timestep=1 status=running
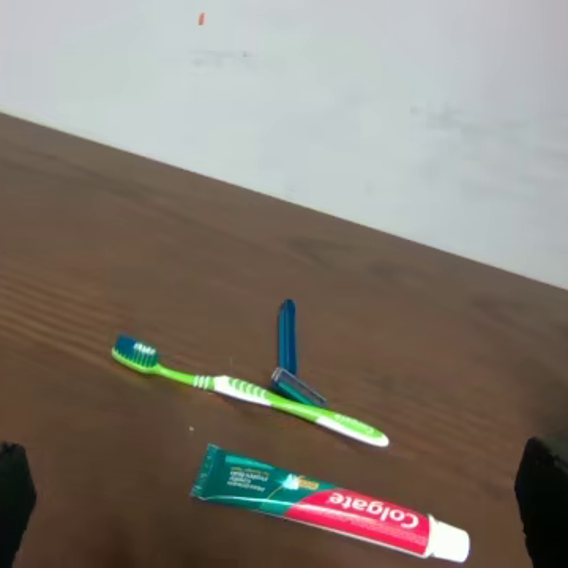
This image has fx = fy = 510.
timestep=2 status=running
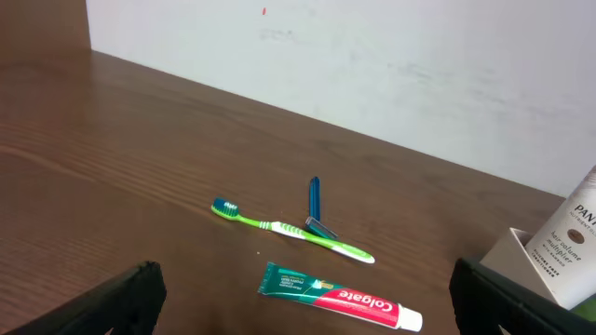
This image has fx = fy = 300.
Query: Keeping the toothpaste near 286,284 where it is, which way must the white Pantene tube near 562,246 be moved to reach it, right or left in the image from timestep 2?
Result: left
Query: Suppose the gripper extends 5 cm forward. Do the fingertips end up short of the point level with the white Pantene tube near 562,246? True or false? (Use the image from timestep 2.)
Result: True
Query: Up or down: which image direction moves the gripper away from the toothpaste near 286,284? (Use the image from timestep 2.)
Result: up
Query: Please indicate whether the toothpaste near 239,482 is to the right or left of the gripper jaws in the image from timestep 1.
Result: left
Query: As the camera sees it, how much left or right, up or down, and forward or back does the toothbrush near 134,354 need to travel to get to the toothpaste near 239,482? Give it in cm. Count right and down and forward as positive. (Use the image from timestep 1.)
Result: (6.9, 5.9, -6.0)
